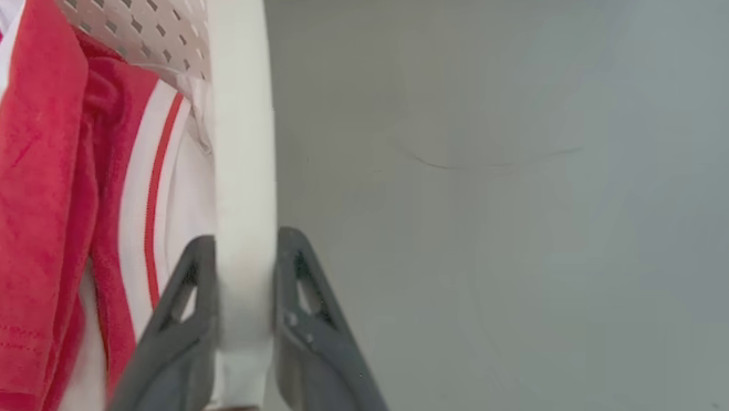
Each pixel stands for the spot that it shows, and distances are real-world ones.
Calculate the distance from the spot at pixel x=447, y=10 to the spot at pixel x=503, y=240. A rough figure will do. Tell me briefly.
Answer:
Somewhere around 4 inches.
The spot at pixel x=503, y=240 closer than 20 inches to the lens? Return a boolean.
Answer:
True
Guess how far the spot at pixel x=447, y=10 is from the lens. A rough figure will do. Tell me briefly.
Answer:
About 11 inches.
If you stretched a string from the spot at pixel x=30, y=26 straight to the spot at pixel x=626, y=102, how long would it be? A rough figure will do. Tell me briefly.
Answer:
Around 9 inches.
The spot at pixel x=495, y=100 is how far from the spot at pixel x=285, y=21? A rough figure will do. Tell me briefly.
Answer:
Straight line: 4 inches.
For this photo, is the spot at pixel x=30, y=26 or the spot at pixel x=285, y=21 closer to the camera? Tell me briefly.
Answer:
The spot at pixel x=30, y=26 is closer to the camera.
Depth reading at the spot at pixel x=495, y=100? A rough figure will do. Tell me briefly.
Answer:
10 inches or so.
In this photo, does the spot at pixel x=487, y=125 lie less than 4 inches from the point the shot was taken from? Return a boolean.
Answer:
False
